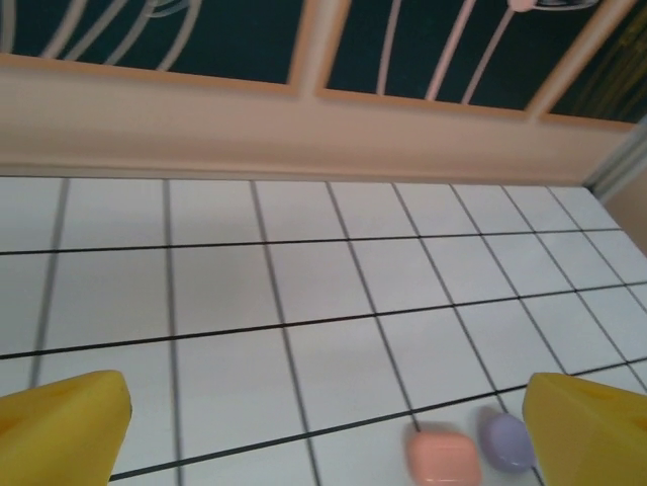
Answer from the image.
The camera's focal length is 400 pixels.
Could you estimate how far the spot at [561, 95] is from the camera? A rough figure will do. 56 centimetres
Please estimate how far the spot at [82, 141] lies from the spot at [463, 305]. A rough figure will do. 46 centimetres
Using depth, how far is the spot at [537, 435] from the spot at [629, 362]? A rough figure will do. 50 centimetres
camera to the spot at [82, 141] distance pls
A rough figure will do. 43 centimetres
the depth at the spot at [112, 331]? A rough figure will do. 34 centimetres
